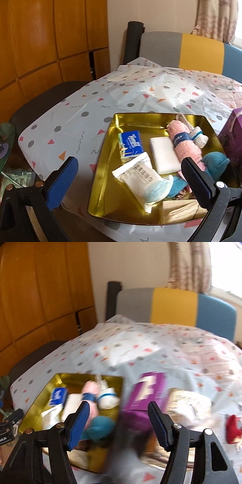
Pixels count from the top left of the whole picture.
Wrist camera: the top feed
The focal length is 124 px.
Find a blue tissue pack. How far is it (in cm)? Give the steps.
Pixel: (130, 146)
Edge pixels: (120, 148), (141, 143)
Span in the image = sqrt((141 - 120)^2 + (148 - 143)^2) = 22 px
Actual span: about 5.0 cm
Depth = focal length * actual span / span in the image = 124 * 5.0 / 22 = 28.2 cm
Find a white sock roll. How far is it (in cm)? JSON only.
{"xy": [199, 137], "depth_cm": 27.4}
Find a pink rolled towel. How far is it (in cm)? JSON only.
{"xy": [185, 143], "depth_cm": 25.1}
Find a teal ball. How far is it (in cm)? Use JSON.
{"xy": [215, 163], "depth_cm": 18.9}
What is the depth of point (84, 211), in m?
0.186
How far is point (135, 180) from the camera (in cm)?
21.2
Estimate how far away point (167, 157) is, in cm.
25.7
